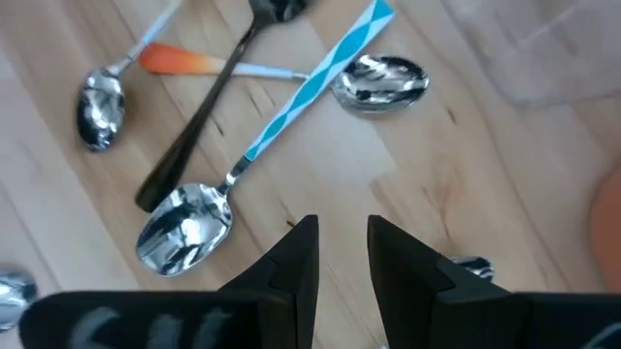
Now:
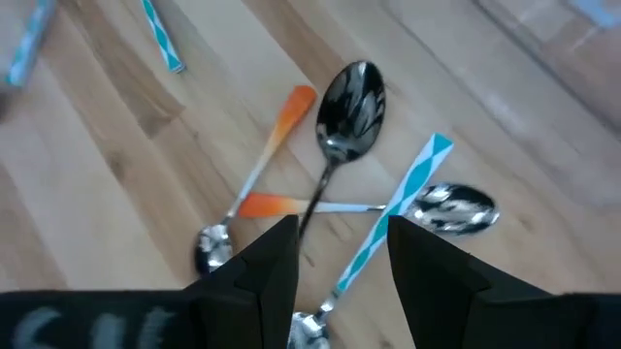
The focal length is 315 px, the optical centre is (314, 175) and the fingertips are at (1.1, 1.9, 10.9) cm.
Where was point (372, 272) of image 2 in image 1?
[286, 141]
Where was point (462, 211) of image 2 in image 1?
[392, 79]
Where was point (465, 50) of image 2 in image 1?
out of view
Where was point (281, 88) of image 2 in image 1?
out of view
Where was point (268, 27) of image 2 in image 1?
out of view
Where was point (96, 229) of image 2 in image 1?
out of view
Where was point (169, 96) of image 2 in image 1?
out of view
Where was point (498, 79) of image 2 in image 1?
out of view
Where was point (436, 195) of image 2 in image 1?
[366, 64]
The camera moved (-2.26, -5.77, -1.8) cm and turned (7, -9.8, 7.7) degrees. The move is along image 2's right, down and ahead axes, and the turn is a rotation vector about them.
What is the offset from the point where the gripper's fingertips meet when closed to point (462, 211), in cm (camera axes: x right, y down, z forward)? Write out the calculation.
In image 1: (392, 79)
Lens distortion: small
Corrected for the turn = (392, 79) rotated by (-7, 9.8, -7.7) degrees = (437, 102)
Disparity in y = 102 − 211 = -109 px
Pixels from centre = 102 − 175 = -73 px
Depth = (focal length × move down − pixels from centre × move ahead) / disparity = (315 × (-5.77) − (-73) × (-1.8)) / (-109) = (-1817.55 − 131.4) / (-109) = -1948.95 / (-109) = 17.9 cm
Right of the camera = (x − centre x) × depth / focal length = (462 − 314) × 17.9 / 315 = 8.4 cm
Down from the camera = (y − centre y) × depth / focal length = (211 − 175) × 17.9 / 315 = 2.0 cm
From the fingertips = (right, down, depth) − fingertips = (8.4, 2.0, 17.9) − (1.1, 1.9, 10.9) = (7.3, 0.1, 7.0) cm
Would the fingertips close on that exact spot? no
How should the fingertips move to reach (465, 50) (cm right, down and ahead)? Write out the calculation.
In image 1: out of view, so can't triangulate
Estimated depth ≈ 21.0 cm
Right of the camera = (x − centre x) × depth / focal length = (465 − 314) × 21.0 / 315 = 10.1 cm
Down from the camera = (y − centre y) × depth / focal length = (50 − 175) × 21.0 / 315 = -8.3 cm
From the fingertips = (right, down, depth) − fingertips = (10.1, -8.3, 21.0) − (1.1, 1.9, 10.9) = (9.0, -10.2, 10.1) cm
Would the fingertips close on that exact spot? no
